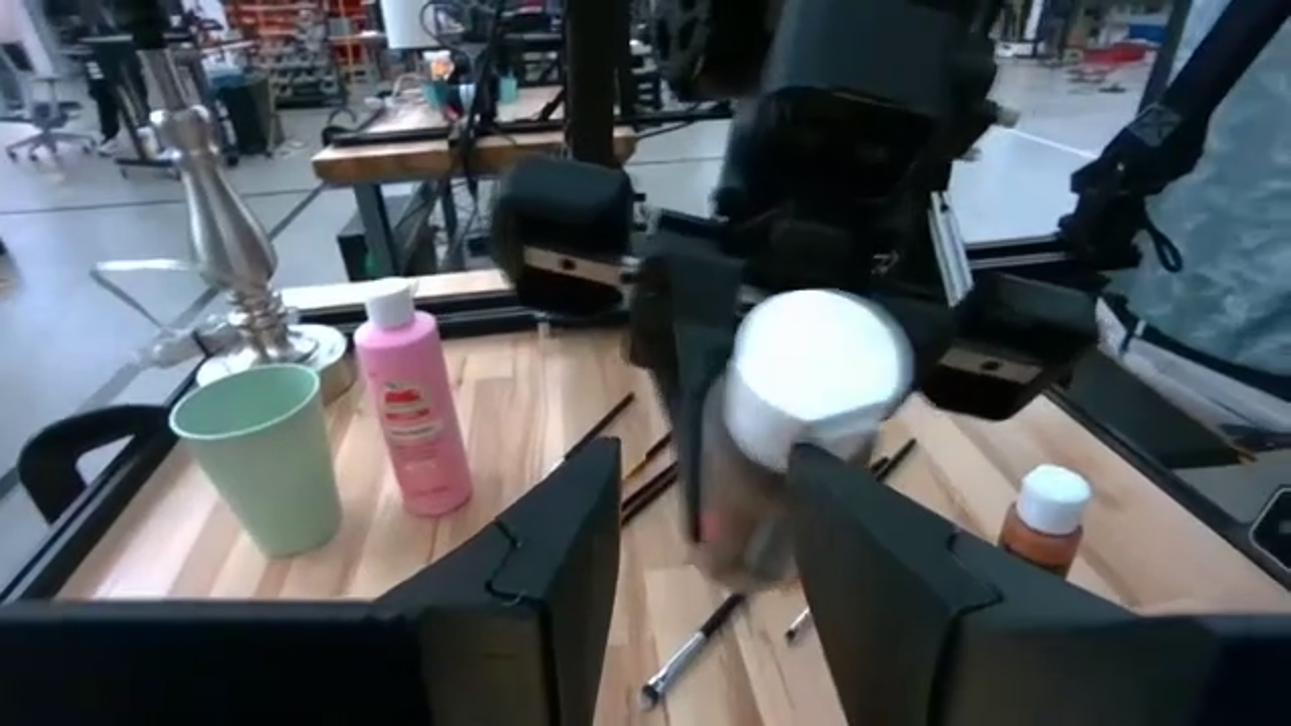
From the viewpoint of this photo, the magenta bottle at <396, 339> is 390 millimeters away.
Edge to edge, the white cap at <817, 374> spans 30 millimeters.
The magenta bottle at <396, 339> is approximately 48 millimeters in width.
